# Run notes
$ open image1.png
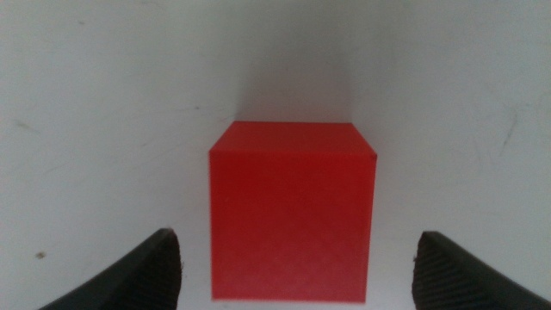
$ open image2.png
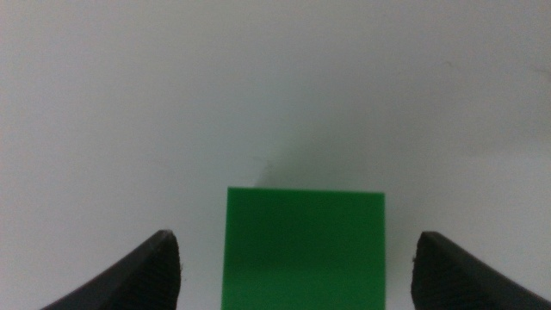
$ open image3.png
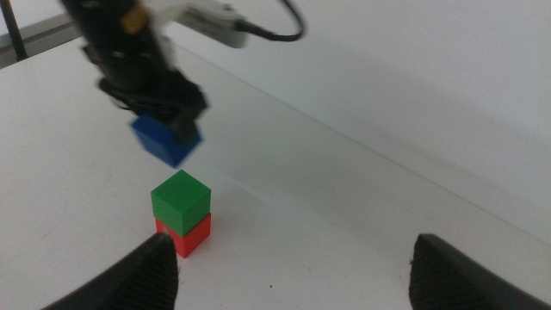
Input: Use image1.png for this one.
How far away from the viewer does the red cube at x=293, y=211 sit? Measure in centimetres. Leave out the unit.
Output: 10.9
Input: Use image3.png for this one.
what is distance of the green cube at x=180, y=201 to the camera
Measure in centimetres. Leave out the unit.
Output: 46.0
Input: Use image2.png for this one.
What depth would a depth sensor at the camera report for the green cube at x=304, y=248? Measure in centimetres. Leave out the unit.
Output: 13.4
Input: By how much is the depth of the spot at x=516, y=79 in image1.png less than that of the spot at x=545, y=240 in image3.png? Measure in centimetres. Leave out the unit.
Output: 49.6
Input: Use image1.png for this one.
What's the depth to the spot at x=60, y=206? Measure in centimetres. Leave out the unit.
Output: 16.6
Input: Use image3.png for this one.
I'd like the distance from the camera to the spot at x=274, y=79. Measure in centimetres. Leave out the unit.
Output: 77.2
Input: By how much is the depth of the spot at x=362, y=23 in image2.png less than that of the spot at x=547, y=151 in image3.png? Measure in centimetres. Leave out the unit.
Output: 39.5
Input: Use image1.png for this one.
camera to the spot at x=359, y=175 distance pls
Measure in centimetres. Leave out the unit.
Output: 10.6
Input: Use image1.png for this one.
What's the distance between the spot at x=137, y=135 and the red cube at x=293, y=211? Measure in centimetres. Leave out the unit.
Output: 8.1
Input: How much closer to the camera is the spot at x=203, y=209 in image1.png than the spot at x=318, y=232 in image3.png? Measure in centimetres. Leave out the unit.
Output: 41.8
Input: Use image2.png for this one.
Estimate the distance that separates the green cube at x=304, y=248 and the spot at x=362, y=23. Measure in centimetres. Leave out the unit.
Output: 10.2
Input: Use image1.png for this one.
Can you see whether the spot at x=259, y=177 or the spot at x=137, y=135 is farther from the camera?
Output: spot at x=137, y=135
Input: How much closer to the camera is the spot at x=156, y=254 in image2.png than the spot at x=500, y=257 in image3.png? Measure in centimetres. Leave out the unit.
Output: 51.0
